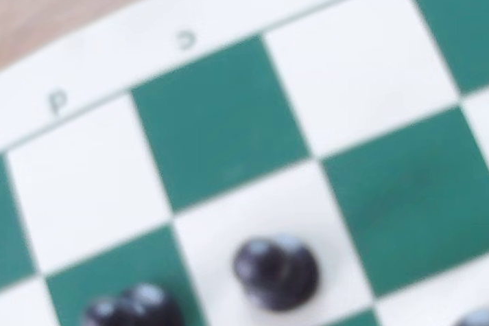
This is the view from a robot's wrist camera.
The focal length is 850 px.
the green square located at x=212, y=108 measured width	3.5 centimetres
